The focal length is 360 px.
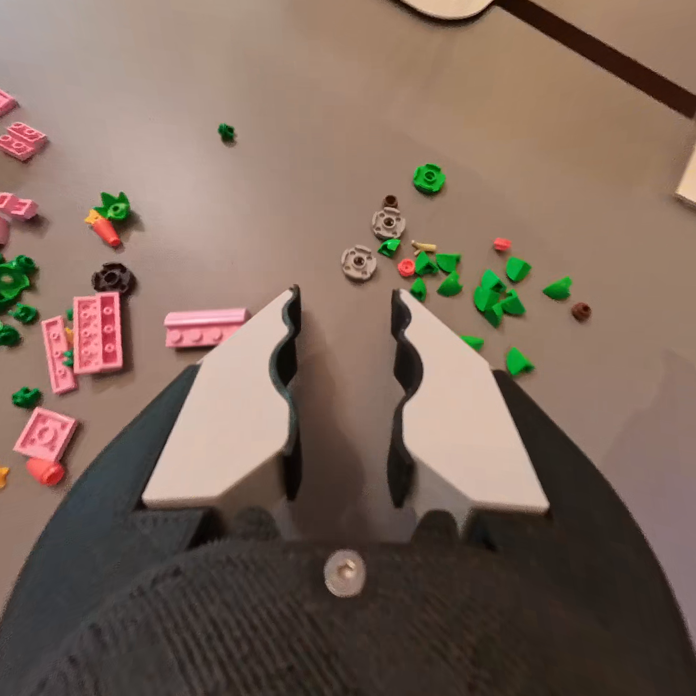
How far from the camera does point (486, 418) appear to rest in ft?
0.262

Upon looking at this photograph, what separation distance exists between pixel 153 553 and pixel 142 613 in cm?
1.0

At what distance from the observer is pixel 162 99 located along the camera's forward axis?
0.602ft

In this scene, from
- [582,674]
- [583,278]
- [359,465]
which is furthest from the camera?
[583,278]

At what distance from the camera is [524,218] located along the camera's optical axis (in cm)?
17.7

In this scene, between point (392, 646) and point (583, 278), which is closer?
point (392, 646)

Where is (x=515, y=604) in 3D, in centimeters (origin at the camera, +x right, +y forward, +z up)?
(2.2, 4.9, -3.3)

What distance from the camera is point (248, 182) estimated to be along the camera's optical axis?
0.572 feet

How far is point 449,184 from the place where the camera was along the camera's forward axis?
7.08 inches

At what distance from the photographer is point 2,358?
14.8 centimetres

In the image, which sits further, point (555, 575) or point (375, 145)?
point (375, 145)

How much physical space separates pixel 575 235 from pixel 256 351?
0.553ft

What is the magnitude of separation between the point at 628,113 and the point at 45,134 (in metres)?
0.315

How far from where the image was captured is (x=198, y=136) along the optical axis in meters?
0.179

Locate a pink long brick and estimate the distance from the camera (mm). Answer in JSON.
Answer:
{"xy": [202, 326], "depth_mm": 148}

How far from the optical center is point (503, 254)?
17.1 cm

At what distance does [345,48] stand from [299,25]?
3.2 cm

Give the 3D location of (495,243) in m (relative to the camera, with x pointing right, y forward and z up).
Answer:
(0.070, 0.167, 0.051)
